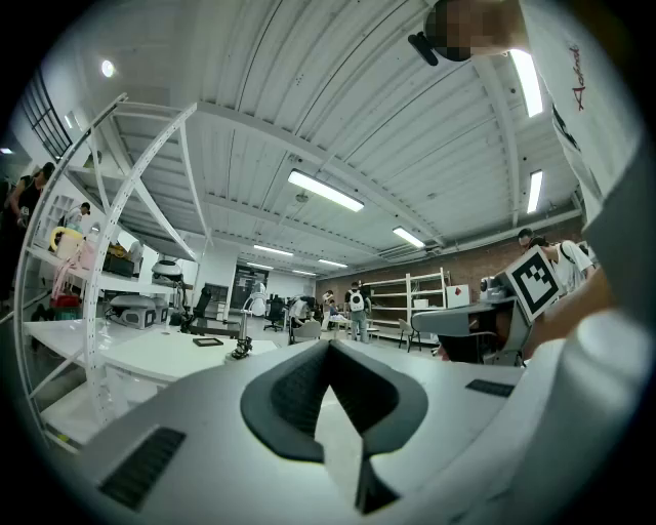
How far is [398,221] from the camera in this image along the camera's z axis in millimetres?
3248

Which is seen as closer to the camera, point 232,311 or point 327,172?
point 327,172

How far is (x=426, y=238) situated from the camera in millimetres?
3759

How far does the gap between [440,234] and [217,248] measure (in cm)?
684.5

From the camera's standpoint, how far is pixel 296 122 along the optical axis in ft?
4.53

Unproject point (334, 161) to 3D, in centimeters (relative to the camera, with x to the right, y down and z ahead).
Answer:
(12.1, -125.1, 177.7)

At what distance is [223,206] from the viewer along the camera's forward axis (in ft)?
8.88

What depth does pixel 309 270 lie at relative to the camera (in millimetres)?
5640

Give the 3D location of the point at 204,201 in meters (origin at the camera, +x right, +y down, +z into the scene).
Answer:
(-2.393, -1.155, 2.510)

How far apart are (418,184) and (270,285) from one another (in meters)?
5.22

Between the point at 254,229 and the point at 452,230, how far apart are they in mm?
5241

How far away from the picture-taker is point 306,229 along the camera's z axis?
143.50 inches

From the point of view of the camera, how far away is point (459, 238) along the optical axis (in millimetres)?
3538

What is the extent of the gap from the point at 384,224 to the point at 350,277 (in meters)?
3.39

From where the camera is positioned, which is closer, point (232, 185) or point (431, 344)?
point (232, 185)

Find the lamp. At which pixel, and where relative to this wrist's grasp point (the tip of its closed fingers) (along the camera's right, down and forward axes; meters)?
(241, 347), offset (-0.386, 0.343, 0.485)

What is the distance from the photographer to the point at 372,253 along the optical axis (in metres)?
4.79
